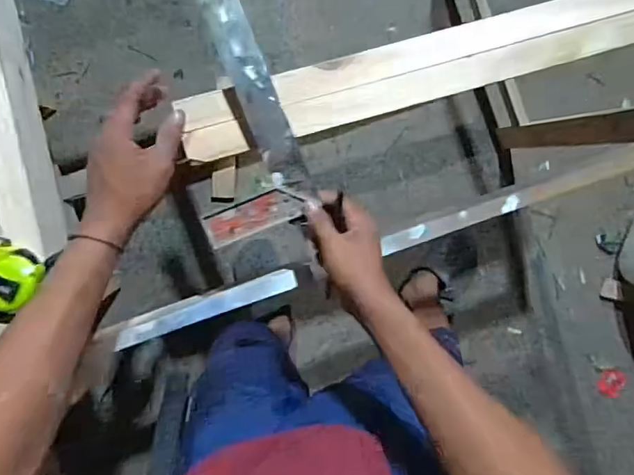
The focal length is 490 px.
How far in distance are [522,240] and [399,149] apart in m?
0.444

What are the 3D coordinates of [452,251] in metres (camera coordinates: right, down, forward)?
(0.381, 0.031, 1.349)

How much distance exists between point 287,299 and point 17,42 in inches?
36.30

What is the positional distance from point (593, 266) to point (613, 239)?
0.094 meters

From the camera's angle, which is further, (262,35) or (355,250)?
(262,35)

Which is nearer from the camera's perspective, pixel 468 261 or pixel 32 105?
pixel 32 105

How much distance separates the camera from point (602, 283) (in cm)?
139.9

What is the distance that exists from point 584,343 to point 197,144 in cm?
136.0

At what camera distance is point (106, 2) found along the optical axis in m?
1.291

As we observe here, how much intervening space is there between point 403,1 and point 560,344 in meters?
1.103

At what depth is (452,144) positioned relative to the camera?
1.358 meters

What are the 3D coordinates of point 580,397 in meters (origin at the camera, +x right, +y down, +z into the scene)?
(0.785, 0.461, 1.474)

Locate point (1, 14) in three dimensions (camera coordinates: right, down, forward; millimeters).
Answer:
(-357, -256, 547)

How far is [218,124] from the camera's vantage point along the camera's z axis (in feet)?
1.741

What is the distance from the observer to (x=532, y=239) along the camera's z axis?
139.0cm

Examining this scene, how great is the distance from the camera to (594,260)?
54.88 inches

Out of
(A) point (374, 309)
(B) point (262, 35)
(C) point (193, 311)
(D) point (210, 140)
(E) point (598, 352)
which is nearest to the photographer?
(A) point (374, 309)

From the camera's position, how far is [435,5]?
4.355ft

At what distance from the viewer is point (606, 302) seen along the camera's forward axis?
141.4 centimetres

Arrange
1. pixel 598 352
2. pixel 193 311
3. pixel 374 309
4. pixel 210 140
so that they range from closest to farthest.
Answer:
pixel 374 309 < pixel 210 140 < pixel 193 311 < pixel 598 352

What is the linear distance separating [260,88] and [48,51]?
1104mm

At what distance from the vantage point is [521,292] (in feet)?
4.661

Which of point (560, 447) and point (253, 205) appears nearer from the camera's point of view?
point (253, 205)
